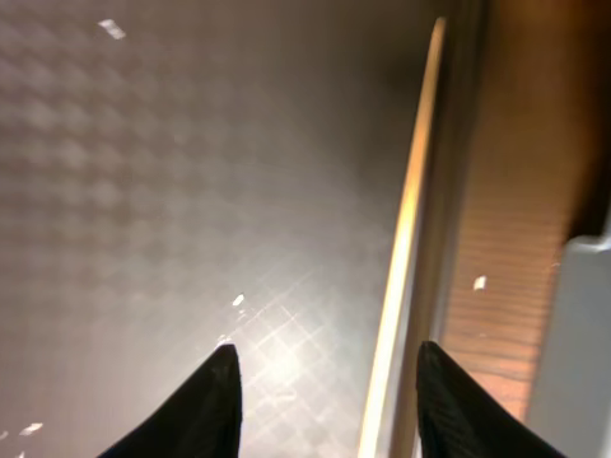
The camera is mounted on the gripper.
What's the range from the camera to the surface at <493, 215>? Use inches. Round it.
About 7 in from the camera.
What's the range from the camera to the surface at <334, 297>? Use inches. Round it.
About 8 in from the camera.
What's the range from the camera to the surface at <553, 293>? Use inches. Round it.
About 7 in from the camera.
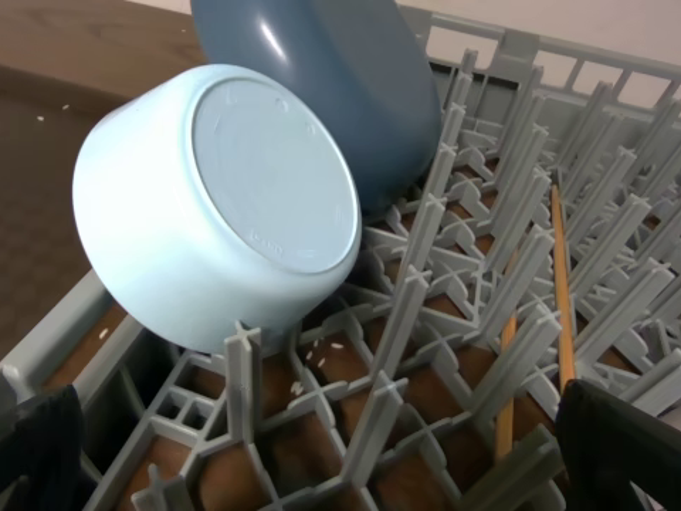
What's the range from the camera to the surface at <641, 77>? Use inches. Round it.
About 20 in from the camera.
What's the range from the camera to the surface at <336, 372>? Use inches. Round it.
About 10 in from the camera.
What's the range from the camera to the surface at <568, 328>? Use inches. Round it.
About 11 in from the camera.
